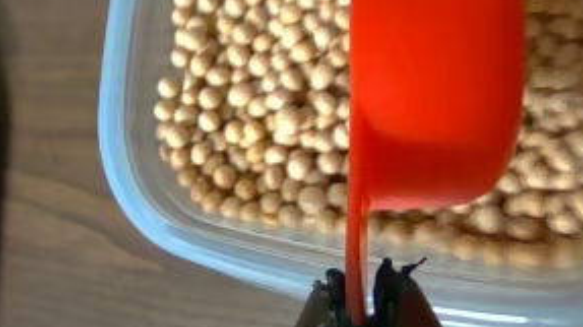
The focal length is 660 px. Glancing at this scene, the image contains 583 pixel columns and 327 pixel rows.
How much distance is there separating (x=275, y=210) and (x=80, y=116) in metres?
0.150

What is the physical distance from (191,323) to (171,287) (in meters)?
0.017

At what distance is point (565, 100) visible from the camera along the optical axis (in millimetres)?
154

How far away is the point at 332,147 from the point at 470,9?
0.085 meters

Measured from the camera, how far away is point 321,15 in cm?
18.9

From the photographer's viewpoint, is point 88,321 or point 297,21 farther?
point 88,321

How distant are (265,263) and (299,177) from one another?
27 mm

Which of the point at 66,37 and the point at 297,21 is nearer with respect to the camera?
the point at 297,21

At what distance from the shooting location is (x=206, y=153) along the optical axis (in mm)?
193

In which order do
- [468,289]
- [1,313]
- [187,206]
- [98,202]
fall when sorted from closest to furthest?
[468,289] → [187,206] → [98,202] → [1,313]

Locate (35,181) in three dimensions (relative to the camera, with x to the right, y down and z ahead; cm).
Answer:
(-11.7, 0.8, 31.5)

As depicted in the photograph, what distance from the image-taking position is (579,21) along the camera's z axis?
0.503 feet

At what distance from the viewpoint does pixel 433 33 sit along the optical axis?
0.321ft

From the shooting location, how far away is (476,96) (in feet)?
0.327

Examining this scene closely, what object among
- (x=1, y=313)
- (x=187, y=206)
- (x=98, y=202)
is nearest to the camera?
(x=187, y=206)

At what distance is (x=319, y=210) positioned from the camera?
0.587 ft

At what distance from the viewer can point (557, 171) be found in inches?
6.00

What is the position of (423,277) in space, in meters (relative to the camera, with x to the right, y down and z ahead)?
(0.031, 0.026, 0.155)

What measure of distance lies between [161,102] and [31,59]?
0.498 ft

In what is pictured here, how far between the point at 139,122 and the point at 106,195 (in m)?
0.108

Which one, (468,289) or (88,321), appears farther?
(88,321)

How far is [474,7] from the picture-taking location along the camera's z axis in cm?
9.9

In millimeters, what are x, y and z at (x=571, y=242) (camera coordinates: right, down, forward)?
(63, 18, 145)
